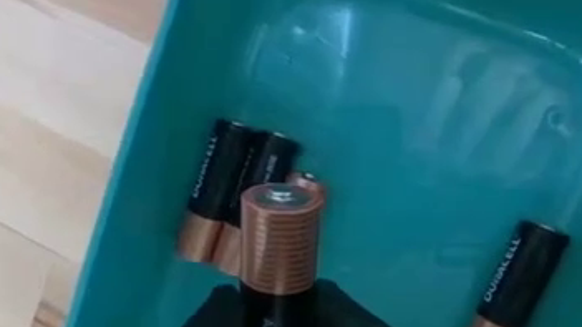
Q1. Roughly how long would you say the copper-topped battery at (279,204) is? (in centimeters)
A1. 2 centimeters

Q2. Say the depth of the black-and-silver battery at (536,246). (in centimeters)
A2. 16 centimeters

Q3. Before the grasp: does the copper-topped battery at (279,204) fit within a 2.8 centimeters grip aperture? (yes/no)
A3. Yes

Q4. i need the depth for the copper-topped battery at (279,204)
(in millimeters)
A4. 93 millimeters

